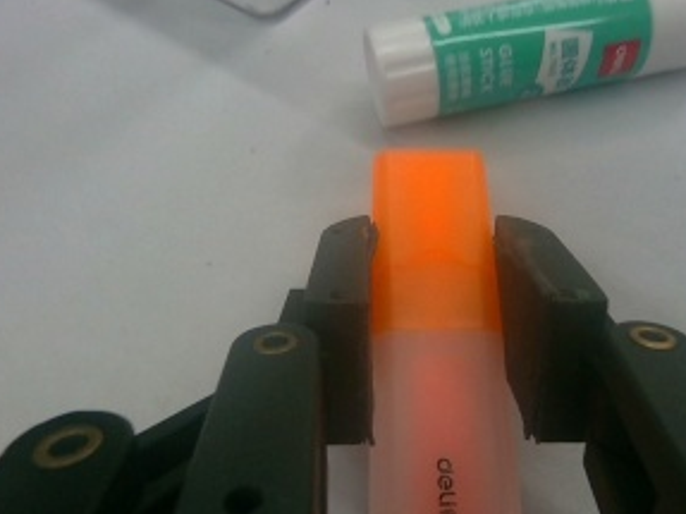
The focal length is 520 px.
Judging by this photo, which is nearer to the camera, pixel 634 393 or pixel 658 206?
pixel 634 393

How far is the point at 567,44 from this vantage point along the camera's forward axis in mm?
127

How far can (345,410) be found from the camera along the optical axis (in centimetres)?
7.7

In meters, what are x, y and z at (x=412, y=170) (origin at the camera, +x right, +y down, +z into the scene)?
(0.013, -0.016, 0.097)

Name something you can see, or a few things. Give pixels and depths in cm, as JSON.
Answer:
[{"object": "orange highlighter", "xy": [433, 326], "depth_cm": 8.1}, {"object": "green-and-white glue stick", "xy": [553, 44], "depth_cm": 12.7}]

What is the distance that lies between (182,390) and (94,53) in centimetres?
12.0

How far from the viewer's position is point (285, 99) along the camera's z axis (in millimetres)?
157

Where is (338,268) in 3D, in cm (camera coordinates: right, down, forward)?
(-0.1, 0.2, 8.4)

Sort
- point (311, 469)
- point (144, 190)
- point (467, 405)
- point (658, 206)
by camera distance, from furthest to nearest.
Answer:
1. point (144, 190)
2. point (658, 206)
3. point (467, 405)
4. point (311, 469)

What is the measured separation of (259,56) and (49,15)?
7.9cm

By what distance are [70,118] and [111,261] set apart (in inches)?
2.16

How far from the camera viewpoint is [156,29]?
0.586 feet

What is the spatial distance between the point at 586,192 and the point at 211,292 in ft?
0.320

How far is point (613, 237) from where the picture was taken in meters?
0.122

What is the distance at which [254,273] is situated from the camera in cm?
13.0

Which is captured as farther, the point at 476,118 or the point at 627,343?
the point at 476,118

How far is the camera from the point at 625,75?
0.136m

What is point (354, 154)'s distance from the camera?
14.4 centimetres
